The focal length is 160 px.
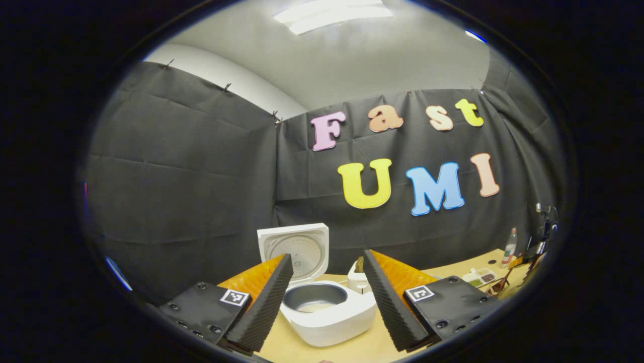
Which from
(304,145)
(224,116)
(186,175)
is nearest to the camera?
(186,175)

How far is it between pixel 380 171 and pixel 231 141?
1.053m

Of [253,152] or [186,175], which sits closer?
[186,175]

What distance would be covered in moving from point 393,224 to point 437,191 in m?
0.360

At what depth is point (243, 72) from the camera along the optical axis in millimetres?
1690

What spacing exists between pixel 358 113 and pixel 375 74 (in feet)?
5.491

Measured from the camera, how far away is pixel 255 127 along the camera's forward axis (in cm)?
122.2

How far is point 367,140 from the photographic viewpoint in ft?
3.517

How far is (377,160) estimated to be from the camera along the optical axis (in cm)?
100.3

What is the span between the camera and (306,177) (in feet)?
3.989

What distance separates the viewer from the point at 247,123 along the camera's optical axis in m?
1.144

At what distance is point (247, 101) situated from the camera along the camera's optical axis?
1.149 meters

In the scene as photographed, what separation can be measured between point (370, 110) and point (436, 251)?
123.5 centimetres

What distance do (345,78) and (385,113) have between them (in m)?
1.781

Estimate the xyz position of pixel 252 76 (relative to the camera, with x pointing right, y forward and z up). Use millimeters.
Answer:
(-1159, 1865, 1974)

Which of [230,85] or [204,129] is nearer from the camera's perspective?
[204,129]

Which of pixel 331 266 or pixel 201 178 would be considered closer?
pixel 201 178

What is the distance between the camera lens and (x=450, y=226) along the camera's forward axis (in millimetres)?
700

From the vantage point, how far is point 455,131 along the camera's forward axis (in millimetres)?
782

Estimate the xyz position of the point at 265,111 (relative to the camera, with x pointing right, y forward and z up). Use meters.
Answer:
(-0.580, 1.378, 0.823)

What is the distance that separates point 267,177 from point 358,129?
84.0 cm

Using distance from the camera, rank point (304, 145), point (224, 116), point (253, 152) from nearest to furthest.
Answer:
point (224, 116) → point (253, 152) → point (304, 145)

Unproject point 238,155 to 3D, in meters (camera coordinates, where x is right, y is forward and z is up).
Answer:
(-0.615, 1.026, 0.236)
